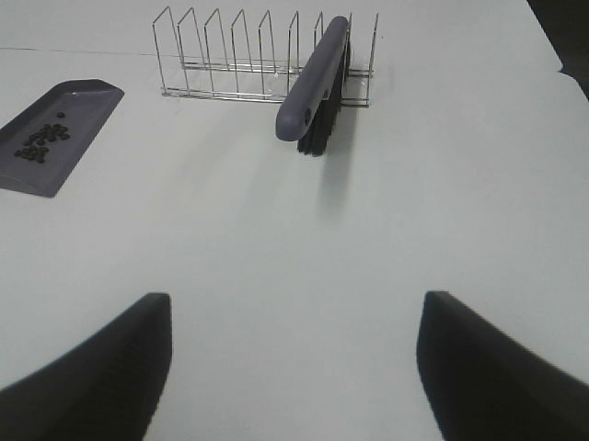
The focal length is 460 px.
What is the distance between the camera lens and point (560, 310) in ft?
1.364

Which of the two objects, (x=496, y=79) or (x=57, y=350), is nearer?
(x=57, y=350)

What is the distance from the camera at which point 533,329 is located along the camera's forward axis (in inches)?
15.83

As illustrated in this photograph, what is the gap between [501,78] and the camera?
69.5 cm

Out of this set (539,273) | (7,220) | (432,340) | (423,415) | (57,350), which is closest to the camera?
(432,340)

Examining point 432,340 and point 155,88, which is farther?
point 155,88

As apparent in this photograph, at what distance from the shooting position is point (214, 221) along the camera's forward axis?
0.494 m

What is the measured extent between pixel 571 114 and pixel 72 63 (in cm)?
73.9

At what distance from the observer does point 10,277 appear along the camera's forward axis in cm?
44.4

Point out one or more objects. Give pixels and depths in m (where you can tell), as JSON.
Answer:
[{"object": "dustpan", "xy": [78, 105], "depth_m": 0.646}, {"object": "wire rack", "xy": [231, 55]}, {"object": "brush", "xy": [313, 83], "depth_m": 0.461}]

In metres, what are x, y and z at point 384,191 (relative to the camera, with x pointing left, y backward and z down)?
(-0.102, -0.526, -0.015)

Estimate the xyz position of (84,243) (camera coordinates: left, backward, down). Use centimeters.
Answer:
(21.5, -47.5, 3.9)

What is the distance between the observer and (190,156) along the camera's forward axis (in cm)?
57.2

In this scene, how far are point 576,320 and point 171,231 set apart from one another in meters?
0.392

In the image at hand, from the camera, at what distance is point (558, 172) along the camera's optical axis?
0.547 metres

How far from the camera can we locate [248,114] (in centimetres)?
63.4

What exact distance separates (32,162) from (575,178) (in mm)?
641

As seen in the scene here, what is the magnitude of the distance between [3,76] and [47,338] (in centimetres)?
49.3
